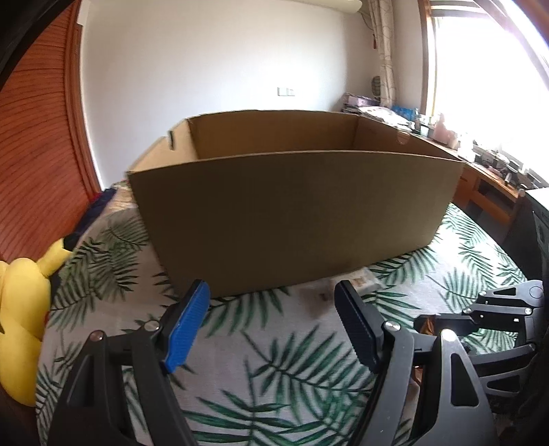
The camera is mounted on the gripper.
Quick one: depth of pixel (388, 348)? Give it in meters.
0.063 m

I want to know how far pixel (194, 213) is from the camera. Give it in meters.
0.116 m

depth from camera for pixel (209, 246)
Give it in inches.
5.3 in

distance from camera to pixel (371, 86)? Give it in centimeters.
173.8 cm

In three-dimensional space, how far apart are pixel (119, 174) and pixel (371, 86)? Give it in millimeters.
2772 mm

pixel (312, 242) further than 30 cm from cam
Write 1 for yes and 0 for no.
0

